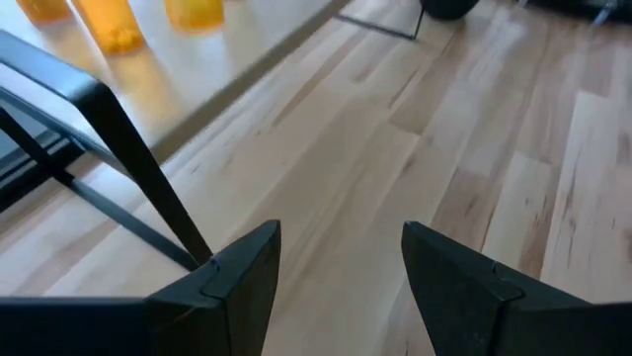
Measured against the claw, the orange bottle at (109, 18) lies left.
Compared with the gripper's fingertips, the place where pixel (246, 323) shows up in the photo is lower.
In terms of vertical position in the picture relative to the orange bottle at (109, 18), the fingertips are further down.
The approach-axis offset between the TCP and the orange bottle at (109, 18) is 8.0cm.
